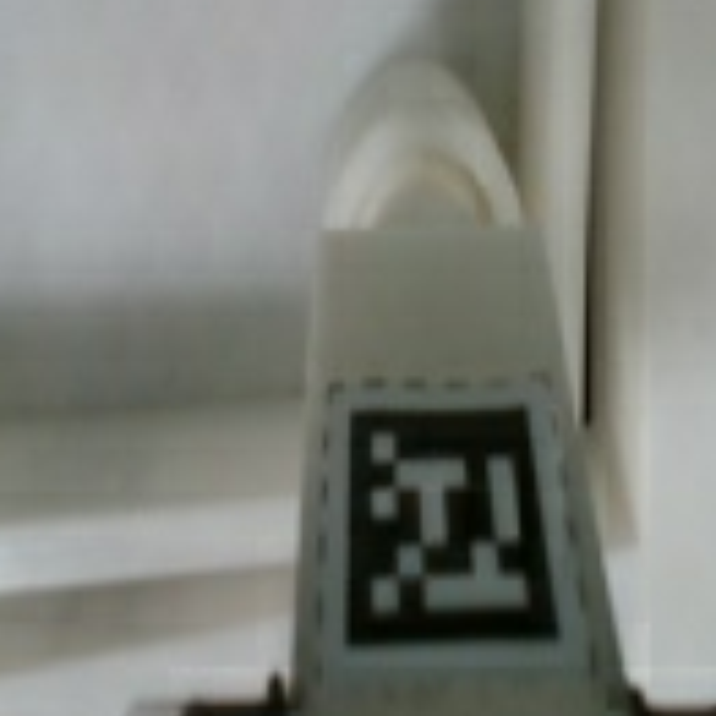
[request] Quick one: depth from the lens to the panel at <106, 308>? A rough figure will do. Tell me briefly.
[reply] 166 mm.
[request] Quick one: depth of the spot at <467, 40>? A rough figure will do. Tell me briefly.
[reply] 158 mm.
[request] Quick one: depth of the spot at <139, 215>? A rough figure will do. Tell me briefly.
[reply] 162 mm.
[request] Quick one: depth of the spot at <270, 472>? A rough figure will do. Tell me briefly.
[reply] 158 mm.
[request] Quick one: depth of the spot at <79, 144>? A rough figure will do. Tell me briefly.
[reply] 160 mm.
